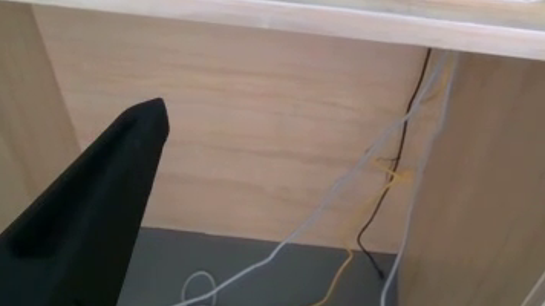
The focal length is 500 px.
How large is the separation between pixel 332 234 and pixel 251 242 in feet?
0.650

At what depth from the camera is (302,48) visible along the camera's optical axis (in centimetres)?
84.5

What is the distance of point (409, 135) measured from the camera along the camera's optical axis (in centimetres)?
92.2

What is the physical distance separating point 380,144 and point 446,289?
0.994 feet

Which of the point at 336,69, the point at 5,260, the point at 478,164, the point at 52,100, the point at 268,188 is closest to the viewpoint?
the point at 5,260

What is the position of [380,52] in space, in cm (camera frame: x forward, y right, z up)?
(82.6, 18.0, 16.7)

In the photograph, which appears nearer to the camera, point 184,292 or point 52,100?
point 52,100

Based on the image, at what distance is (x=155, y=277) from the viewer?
1.217 m

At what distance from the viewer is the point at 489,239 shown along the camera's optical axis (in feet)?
1.981

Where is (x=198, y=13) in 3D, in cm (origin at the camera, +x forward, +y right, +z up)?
(27.6, -3.9, 7.5)

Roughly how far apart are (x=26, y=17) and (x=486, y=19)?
813 millimetres

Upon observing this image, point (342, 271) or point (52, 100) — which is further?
point (342, 271)

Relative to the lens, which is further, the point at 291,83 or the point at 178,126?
the point at 178,126

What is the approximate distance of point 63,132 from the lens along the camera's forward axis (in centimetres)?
103.4

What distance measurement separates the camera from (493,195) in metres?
0.601

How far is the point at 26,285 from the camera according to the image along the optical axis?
0.080 metres

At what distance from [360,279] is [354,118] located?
433 mm

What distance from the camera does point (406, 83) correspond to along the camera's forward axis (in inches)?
33.75

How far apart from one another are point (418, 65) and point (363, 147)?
217mm

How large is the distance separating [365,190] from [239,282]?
369 millimetres

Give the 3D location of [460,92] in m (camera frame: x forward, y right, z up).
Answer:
(0.763, 0.292, 0.094)

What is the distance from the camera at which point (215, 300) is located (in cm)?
117.2

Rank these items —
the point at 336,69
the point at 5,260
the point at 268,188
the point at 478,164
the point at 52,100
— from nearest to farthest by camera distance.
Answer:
1. the point at 5,260
2. the point at 478,164
3. the point at 336,69
4. the point at 52,100
5. the point at 268,188
